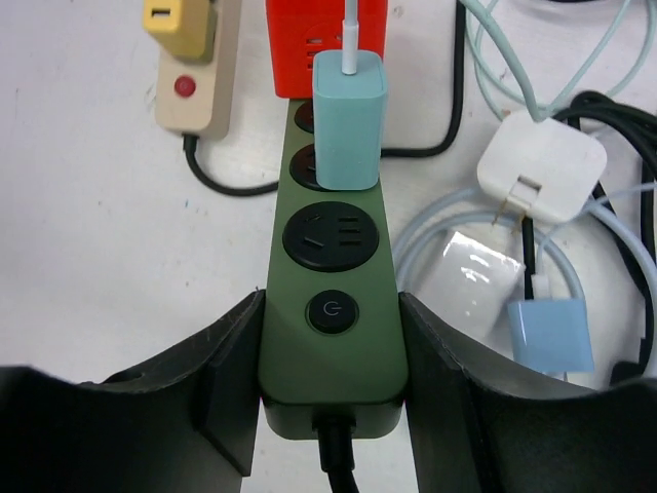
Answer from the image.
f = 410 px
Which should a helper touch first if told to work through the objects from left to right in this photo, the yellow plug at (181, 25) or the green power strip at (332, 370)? The yellow plug.
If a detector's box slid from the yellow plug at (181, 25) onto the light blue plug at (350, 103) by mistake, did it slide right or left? Right.
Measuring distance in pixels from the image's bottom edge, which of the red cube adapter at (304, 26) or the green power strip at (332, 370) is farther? The red cube adapter.
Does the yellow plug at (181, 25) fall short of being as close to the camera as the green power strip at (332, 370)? Yes.
